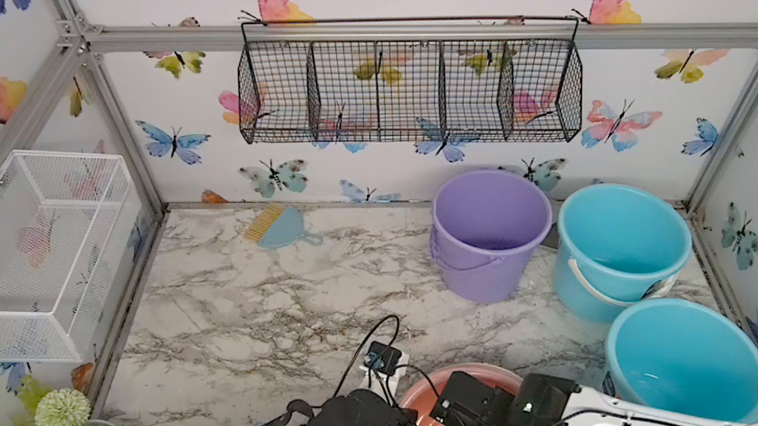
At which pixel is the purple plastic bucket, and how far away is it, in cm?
(484, 247), 92.8 cm
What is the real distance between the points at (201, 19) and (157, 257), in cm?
47.9
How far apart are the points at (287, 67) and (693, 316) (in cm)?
76.9
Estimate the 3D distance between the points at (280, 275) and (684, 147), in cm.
86.5
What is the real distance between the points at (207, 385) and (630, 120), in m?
0.938
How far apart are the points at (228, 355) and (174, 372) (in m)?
0.093
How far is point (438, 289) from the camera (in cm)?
109.3
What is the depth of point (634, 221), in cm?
97.4
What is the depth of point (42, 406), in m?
0.761
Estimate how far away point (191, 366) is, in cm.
99.2
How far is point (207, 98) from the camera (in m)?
1.055
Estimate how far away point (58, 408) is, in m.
0.758
